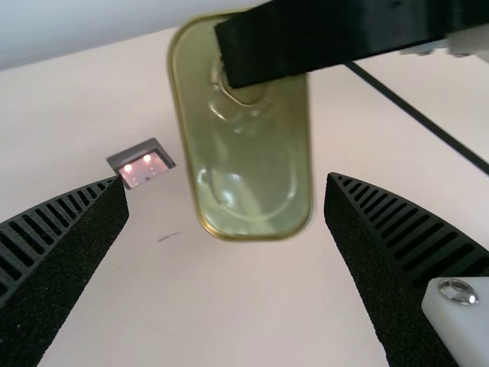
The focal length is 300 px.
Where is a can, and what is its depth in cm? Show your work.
Pixel: (245, 135)
Edges: (182, 139), (308, 114)
Span in pixels = √((308 - 182)² + (139 - 114)²) = 128 px
Actual span ≈ 6.1 cm
Depth = focal length × actual span / span in pixels = 300 × 6.1 / 128 = 14.3 cm
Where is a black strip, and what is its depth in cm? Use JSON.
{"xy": [376, 83], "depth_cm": 51.1}
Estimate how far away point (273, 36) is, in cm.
10.3
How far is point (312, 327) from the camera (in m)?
0.278
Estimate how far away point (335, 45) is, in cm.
9.4
